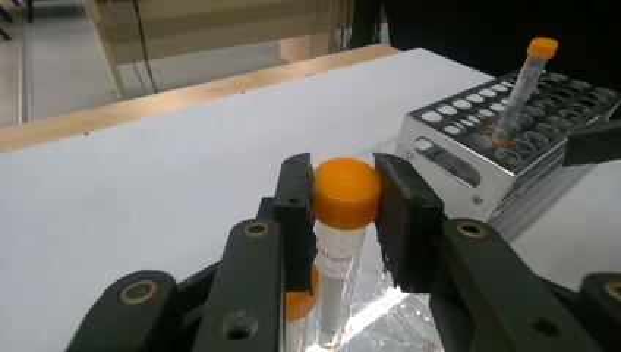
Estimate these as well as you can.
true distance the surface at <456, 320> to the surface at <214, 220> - 23.2 cm
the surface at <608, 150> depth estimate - 17.7 cm
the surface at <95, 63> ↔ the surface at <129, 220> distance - 249.9 cm
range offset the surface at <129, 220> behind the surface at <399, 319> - 5.4 cm
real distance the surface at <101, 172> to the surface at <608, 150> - 39.5 cm
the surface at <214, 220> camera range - 27.1 cm
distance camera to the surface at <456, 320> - 6.9 cm
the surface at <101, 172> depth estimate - 31.0 cm
